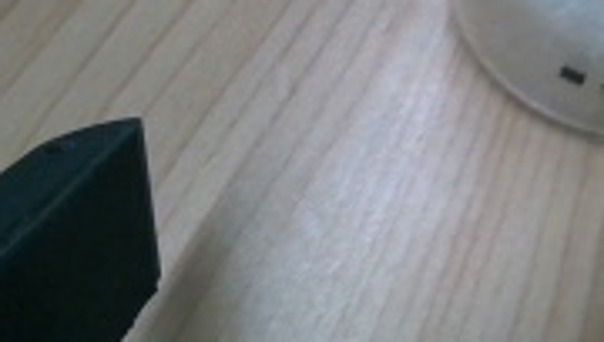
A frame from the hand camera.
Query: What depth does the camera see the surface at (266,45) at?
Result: ~105mm
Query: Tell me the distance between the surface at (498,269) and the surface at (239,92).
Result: ~42mm
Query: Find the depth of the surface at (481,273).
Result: ~88mm
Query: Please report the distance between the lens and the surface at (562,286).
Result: ~86mm
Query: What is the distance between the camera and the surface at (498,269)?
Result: ~88mm
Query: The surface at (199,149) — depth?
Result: ~100mm
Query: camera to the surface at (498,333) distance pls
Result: ~85mm
